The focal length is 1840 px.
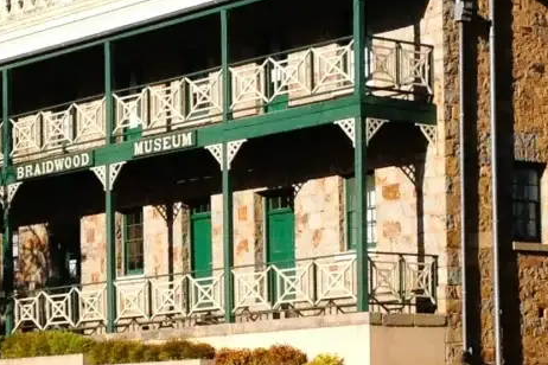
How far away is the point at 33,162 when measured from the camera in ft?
104

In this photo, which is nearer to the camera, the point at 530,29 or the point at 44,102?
the point at 530,29

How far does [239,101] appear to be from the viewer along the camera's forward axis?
29.5m

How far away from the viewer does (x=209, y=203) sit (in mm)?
31327

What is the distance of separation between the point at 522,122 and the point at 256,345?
5.29 meters

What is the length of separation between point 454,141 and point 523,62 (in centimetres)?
195

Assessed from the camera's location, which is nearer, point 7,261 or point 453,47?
point 453,47

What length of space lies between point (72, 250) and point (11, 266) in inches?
71.1

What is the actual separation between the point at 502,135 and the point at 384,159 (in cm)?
179

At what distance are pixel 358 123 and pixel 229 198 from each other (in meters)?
3.02

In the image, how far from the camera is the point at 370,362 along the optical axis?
25.4 meters

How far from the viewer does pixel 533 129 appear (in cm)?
2818

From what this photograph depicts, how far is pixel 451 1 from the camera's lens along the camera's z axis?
27070 mm

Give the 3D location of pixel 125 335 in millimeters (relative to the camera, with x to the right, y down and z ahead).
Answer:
(-2405, 2481, 29814)

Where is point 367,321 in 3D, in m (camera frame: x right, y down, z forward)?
(1.28, 1.91, 25.47)

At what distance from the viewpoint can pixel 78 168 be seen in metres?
31.0

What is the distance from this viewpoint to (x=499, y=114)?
2774 cm

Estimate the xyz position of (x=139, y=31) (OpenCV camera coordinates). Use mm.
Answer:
(-2168, -2436, 29602)

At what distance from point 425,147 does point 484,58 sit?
5.26 feet

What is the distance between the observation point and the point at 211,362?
26.6 meters

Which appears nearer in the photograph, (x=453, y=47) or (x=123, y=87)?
(x=453, y=47)
